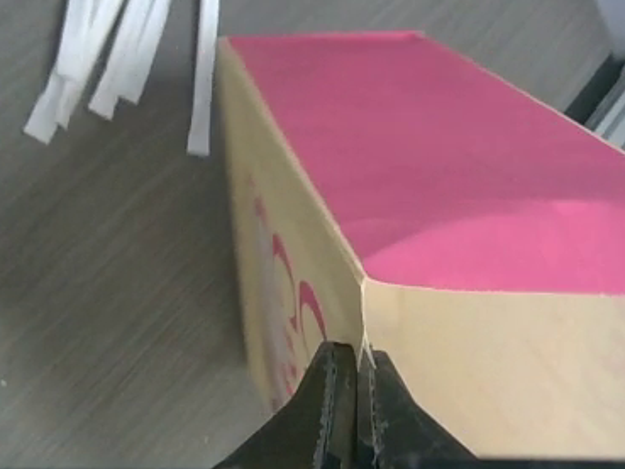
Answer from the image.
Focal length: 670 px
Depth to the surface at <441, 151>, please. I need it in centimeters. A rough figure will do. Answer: 19 centimeters
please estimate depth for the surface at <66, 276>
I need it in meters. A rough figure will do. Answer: 0.38 meters
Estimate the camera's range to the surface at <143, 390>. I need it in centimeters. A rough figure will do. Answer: 40 centimeters
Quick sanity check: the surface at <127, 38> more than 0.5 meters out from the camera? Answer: no
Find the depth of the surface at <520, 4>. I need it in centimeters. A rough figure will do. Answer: 58 centimeters
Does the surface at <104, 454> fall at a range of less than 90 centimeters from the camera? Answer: yes
